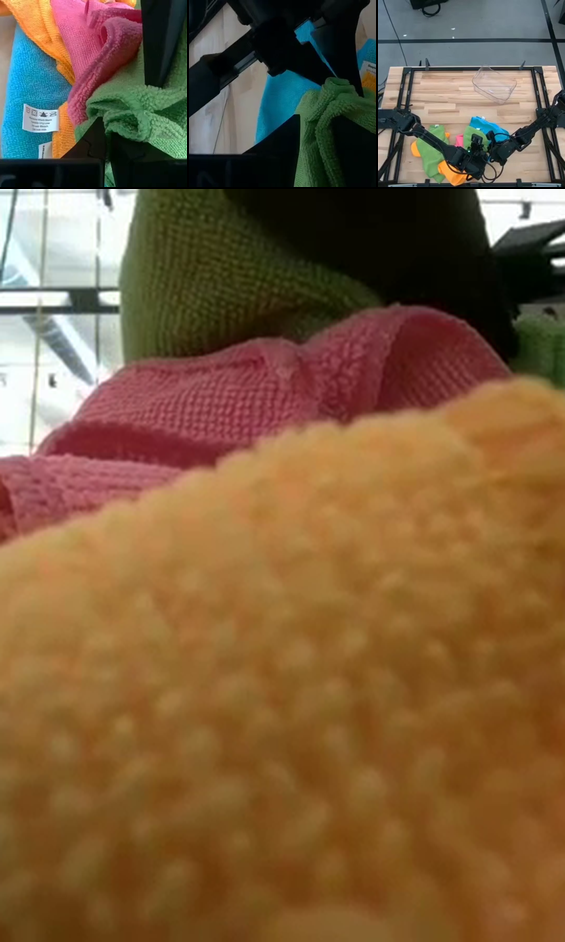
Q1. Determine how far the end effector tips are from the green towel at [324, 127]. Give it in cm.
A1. 0.8 cm

